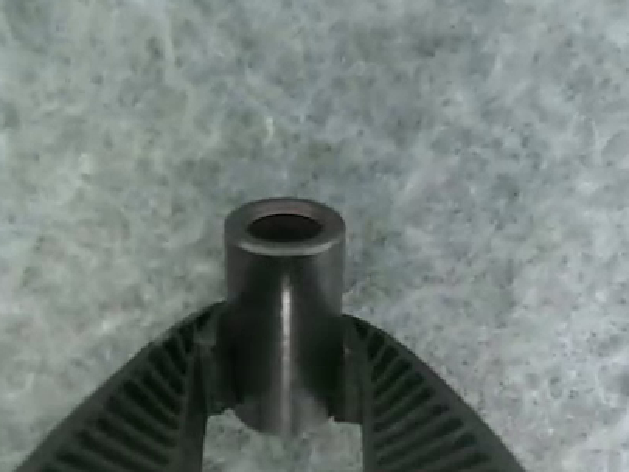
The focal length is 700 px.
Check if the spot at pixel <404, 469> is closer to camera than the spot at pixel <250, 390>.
yes

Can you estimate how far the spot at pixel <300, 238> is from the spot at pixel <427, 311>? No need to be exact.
34 mm

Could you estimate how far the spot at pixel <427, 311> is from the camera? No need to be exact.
Close to 136 mm.

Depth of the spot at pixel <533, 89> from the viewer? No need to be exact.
Its depth is about 131 mm.

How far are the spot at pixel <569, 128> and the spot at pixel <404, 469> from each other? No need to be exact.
It comes to 75 mm.

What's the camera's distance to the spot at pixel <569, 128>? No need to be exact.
Somewhere near 133 mm.

